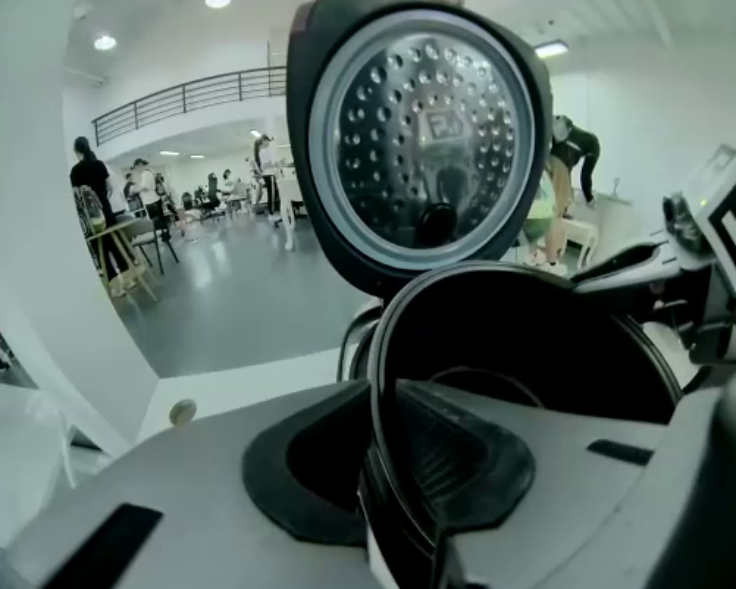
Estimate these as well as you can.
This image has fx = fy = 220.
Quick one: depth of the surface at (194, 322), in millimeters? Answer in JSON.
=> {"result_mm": 1482}
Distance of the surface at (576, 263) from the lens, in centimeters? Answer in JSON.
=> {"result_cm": 170.3}
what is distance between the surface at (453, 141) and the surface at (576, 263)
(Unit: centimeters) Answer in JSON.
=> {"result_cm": 255.6}
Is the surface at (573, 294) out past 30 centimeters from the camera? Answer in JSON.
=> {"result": false}
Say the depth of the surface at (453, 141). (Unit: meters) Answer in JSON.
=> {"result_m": 0.161}
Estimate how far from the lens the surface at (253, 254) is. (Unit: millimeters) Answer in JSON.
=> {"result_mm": 2437}
